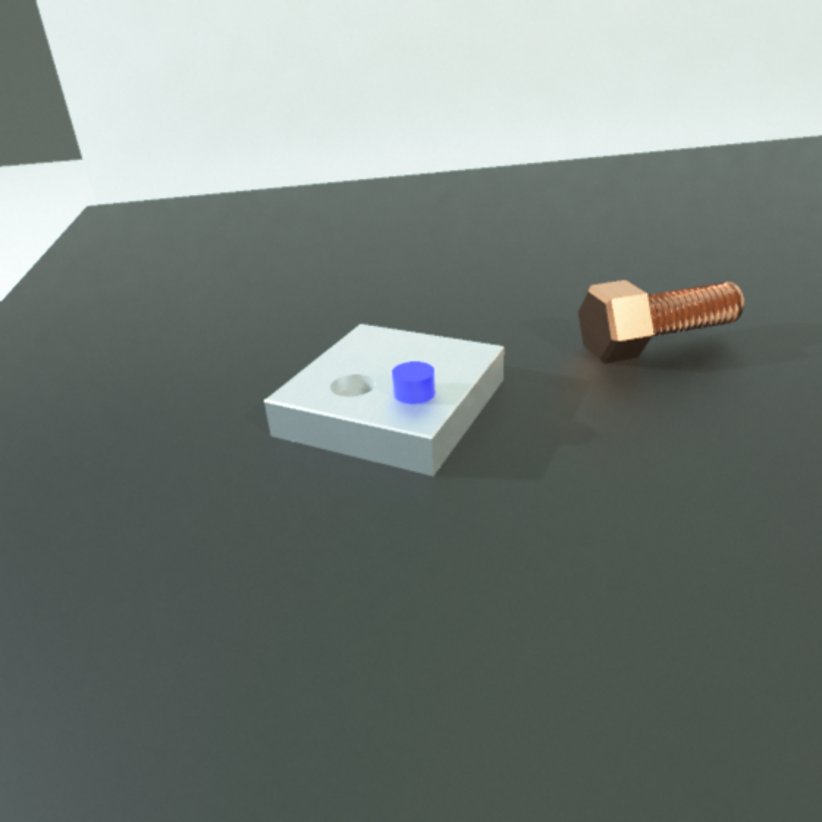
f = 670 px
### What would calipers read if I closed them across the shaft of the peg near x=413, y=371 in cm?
1.6 cm

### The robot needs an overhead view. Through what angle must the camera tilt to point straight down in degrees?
59 deg

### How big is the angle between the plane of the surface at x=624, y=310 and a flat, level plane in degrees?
60 deg

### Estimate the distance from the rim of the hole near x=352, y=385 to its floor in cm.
0.6 cm

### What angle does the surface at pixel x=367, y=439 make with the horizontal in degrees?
90 deg

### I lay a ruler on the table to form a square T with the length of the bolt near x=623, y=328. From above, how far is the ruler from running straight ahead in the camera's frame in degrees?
15 deg

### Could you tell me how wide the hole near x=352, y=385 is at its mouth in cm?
1.8 cm

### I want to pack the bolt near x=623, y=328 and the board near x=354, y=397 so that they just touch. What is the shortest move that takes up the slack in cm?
4.6 cm

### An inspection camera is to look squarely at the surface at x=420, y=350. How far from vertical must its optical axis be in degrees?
0 deg

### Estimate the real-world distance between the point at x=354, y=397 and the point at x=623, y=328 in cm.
12.2 cm

